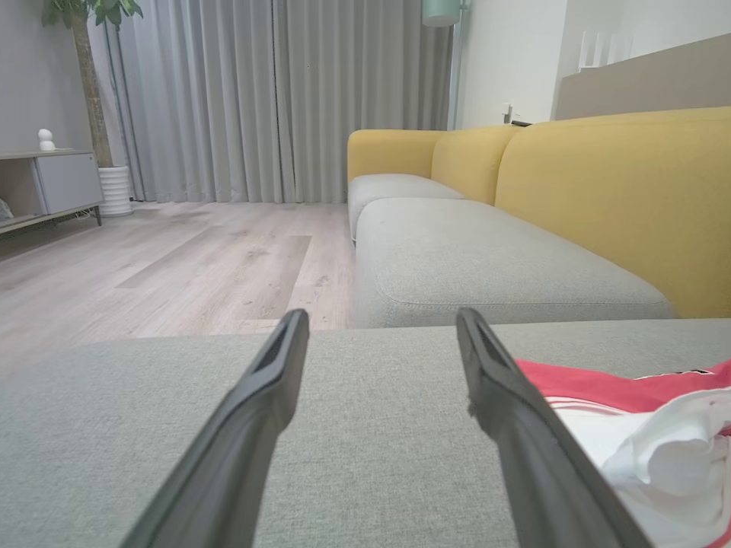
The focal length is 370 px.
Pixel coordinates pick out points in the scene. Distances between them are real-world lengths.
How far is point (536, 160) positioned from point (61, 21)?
3.338 m

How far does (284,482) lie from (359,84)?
12.075ft

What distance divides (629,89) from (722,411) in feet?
4.701

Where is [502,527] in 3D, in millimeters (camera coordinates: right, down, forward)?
(73, 136, 187)

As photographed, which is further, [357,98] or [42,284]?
[357,98]

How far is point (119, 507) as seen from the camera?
0.206 meters

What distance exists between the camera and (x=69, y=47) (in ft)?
8.888

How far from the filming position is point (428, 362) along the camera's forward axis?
0.344 m

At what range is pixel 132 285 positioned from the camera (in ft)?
5.090

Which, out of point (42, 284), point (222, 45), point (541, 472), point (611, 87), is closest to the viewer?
point (541, 472)

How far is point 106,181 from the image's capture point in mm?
2751

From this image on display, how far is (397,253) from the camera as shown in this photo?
786 mm

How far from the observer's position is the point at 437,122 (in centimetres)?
355.0

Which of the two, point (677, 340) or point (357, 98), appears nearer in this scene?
point (677, 340)

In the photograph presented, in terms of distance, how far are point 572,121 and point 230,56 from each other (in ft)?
10.251

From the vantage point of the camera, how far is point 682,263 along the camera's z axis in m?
0.678

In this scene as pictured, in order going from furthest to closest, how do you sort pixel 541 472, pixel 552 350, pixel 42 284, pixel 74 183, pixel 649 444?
pixel 74 183 > pixel 42 284 > pixel 552 350 > pixel 649 444 > pixel 541 472

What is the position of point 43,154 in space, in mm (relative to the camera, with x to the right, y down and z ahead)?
(-1773, -660, 2062)

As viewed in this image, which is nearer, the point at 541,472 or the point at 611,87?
the point at 541,472

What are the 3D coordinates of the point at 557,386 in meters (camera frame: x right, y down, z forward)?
(0.142, 0.083, 0.265)

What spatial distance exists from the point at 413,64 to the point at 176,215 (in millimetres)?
2425

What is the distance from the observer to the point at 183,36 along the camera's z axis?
322.6 centimetres

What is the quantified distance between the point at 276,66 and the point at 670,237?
344.2 cm
